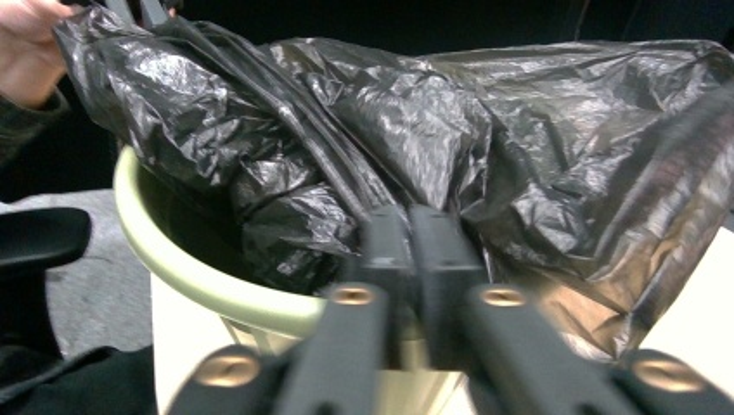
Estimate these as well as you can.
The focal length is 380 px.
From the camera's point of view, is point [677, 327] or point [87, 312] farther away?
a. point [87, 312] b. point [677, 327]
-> a.
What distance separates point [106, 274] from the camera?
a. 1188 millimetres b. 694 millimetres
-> a.
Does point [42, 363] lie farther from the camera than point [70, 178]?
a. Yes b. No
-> b.
